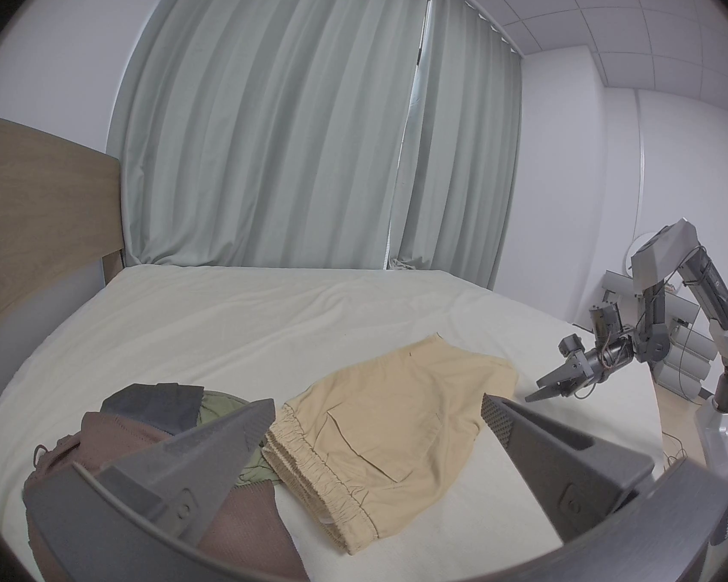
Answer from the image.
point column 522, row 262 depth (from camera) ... 181.0 centimetres
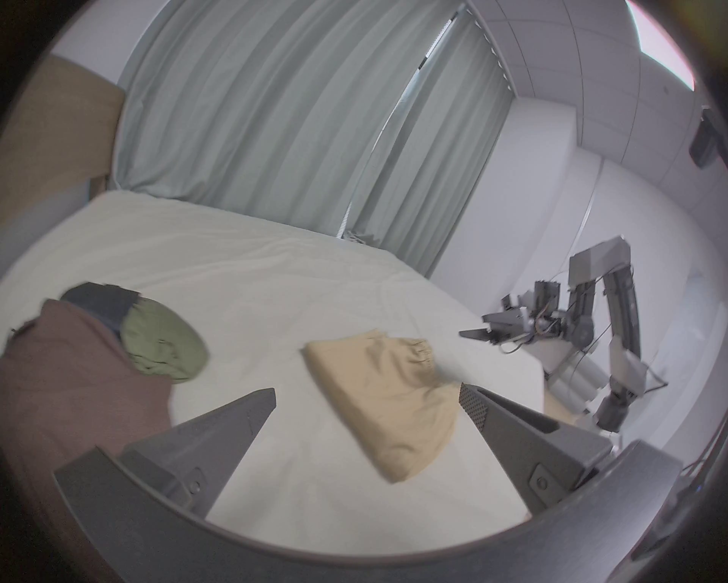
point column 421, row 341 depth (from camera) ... 41.9 centimetres
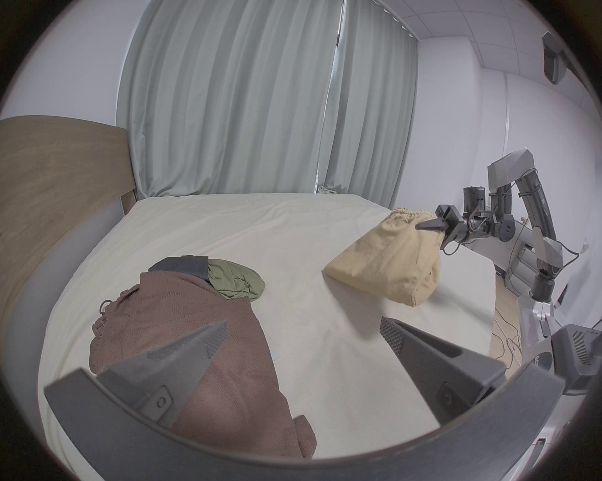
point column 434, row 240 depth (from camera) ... 25.0 centimetres
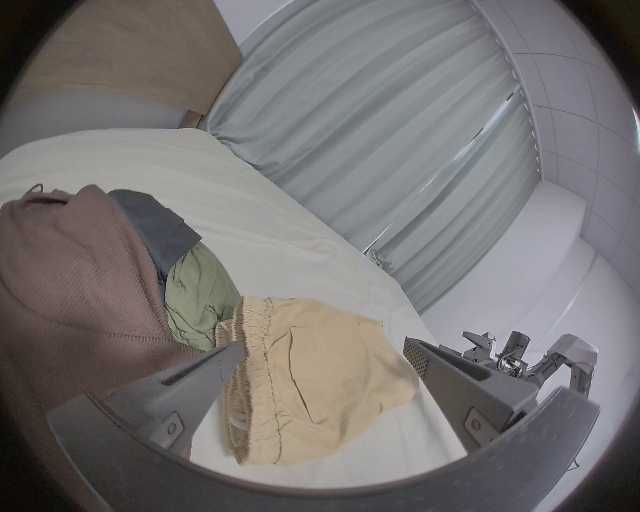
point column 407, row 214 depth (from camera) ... 124.7 centimetres
